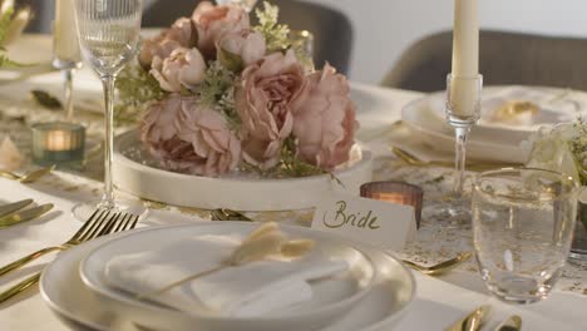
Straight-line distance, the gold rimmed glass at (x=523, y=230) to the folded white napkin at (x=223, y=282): 0.26 metres.
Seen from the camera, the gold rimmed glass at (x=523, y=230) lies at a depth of 1.29 metres.
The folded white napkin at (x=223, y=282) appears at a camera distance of 1.19 metres.
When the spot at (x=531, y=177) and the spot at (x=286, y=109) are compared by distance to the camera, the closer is the spot at (x=531, y=177).
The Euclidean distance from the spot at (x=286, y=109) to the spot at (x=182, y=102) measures 0.10 metres.
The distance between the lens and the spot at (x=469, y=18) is 1.52 metres.
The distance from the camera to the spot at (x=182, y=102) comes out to 1.56 metres.
